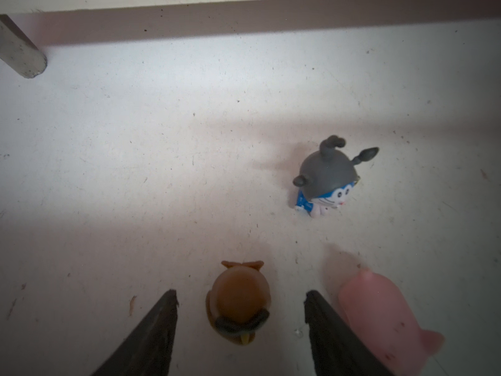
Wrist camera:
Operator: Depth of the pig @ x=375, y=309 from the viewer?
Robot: 4.1 inches
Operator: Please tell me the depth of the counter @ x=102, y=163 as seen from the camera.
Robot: 5.6 inches
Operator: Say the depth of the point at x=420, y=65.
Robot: 7.3 inches
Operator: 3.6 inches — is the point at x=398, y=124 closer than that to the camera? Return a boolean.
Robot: False
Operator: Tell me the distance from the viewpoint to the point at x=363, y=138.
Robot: 6.4 inches
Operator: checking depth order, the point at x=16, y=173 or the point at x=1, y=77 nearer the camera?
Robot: The point at x=16, y=173
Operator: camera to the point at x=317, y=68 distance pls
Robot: 7.1 inches
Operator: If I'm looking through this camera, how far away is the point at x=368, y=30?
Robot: 7.7 inches
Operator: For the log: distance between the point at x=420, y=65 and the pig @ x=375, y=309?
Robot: 7.6 inches
